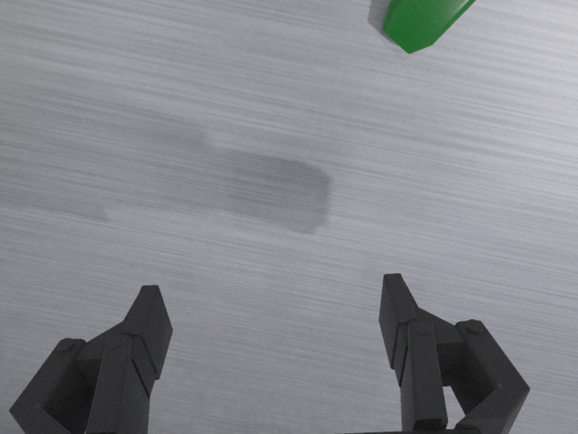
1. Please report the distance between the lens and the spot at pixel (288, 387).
around 0.274 m
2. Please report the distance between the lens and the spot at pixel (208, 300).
around 0.221 m
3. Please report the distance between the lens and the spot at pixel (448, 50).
around 0.125 m
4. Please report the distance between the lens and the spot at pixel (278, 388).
around 0.276 m
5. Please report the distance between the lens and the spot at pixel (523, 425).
around 0.270 m
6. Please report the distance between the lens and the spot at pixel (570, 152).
around 0.142 m
